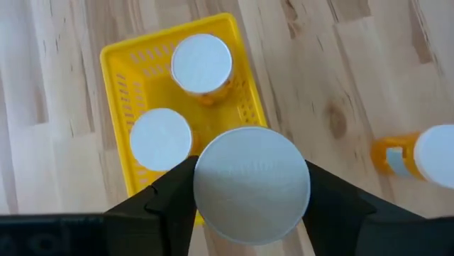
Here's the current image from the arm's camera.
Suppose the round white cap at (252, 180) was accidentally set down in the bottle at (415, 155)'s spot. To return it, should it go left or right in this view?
Left
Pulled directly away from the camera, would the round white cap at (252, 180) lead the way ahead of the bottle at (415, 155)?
No
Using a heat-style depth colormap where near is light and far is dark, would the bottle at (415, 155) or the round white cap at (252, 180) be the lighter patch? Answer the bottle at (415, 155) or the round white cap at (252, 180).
The round white cap
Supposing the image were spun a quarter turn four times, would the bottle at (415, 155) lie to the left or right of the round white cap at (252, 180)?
Right
